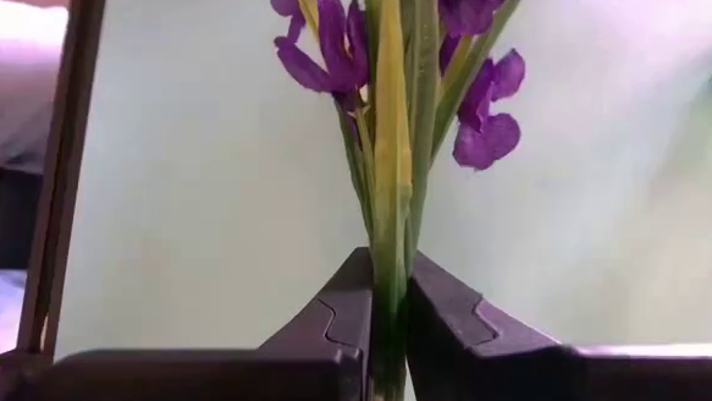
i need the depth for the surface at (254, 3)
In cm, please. It's 21.3 centimeters away.
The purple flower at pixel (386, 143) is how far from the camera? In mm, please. It's roughly 87 millimeters from the lens.
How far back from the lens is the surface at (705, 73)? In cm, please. I'd say 20.6 centimeters.
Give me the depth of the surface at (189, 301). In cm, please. Approximately 18.7 centimeters.
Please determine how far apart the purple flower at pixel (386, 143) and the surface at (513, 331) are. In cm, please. About 4.5 centimeters apart.
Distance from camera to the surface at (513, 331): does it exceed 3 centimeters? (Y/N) Y
